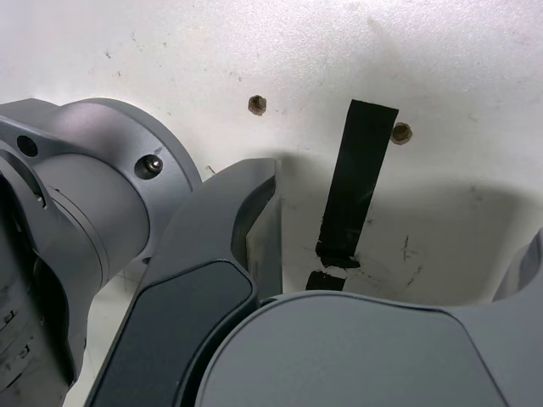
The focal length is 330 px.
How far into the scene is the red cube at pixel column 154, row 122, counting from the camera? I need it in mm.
I can't spot any red cube.
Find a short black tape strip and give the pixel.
column 357, row 177
